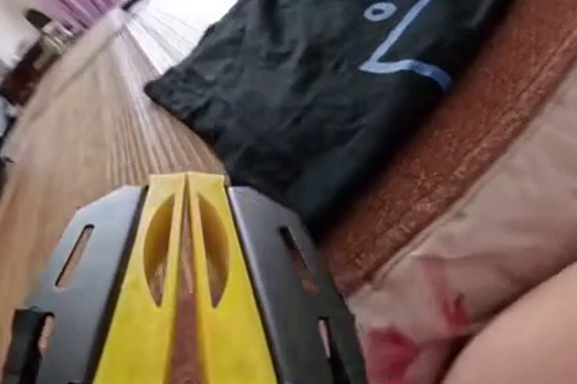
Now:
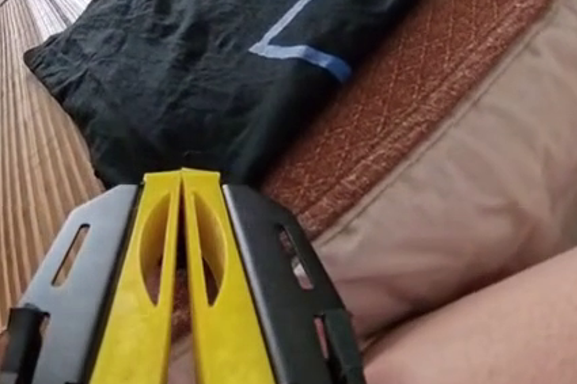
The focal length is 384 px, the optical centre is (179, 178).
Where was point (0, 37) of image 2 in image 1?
[112, 72]
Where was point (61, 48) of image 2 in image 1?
[181, 78]
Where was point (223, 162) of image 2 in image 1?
[350, 165]
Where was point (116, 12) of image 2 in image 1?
[230, 44]
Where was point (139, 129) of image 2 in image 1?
[267, 140]
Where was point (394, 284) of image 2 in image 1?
[502, 262]
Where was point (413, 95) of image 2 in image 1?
[507, 97]
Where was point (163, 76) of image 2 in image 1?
[285, 96]
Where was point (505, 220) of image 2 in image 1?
out of view
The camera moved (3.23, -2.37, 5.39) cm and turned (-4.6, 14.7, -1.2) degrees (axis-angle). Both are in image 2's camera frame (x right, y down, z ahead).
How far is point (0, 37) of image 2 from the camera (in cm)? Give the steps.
In image 1: (112, 72)
Lens distortion: too large to triangulate
Depth by eye: about 109.5 cm
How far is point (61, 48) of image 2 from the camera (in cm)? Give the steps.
In image 1: (181, 78)
Lens distortion: too large to triangulate
Depth by eye: about 64.7 cm
